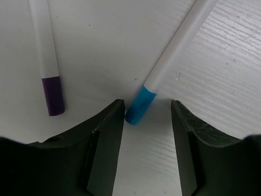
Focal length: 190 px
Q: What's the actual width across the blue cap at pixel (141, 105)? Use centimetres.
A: 1.2
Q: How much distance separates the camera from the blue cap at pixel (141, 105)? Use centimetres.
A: 14.4
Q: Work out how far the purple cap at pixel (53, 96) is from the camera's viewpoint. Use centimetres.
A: 14.4
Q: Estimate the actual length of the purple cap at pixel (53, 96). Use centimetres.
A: 3.0
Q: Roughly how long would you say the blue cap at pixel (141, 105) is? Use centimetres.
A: 2.9
